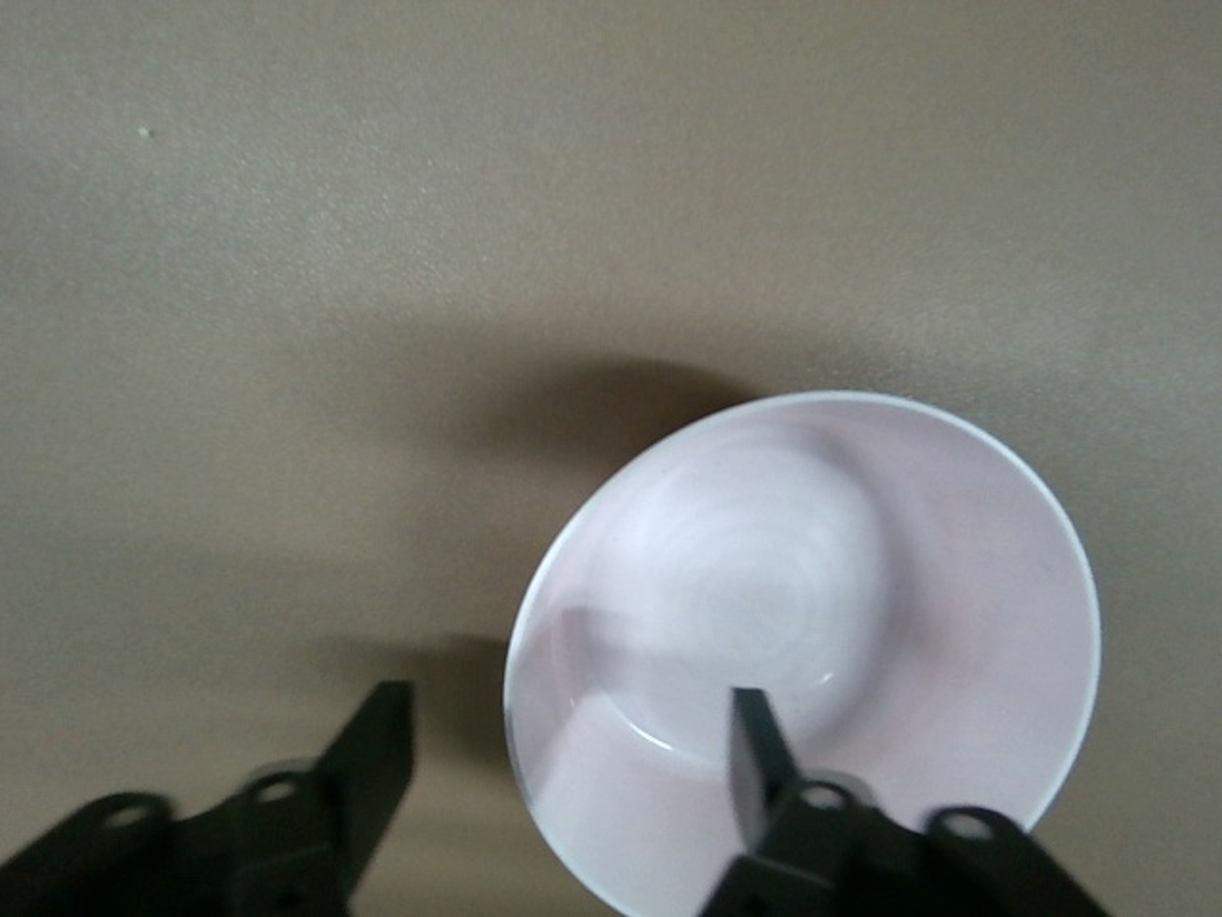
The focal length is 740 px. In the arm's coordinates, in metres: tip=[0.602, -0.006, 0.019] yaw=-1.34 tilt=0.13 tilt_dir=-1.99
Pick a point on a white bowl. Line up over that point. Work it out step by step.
White bowl: at (850, 554)
Spot straight below the gripper: (570, 745)
Gap right in the picture ~ 0.072 m
Gap up in the picture ~ 0.034 m
Picture right, in the arm's axes = (cos(yaw), sin(yaw)) = (cos(-1.34), sin(-1.34)) = (0.229, -0.973)
Picture up, in the arm's axes = (-sin(yaw), cos(yaw)) = (0.973, 0.229)
Move = gap right * picture right + gap up * picture up = 0.072 * (0.229, -0.973) + 0.034 * (0.973, 0.229) = (0.050, -0.062) m
New position = tip + move = (0.602, -0.006) + (0.050, -0.062) = (0.652, -0.068) m
Length of the move = sqrt(0.050**2 + (-0.062)**2) = 0.080 m
Lined up before moving (within 0.02 m)? 0.080 >= 0.02, so no
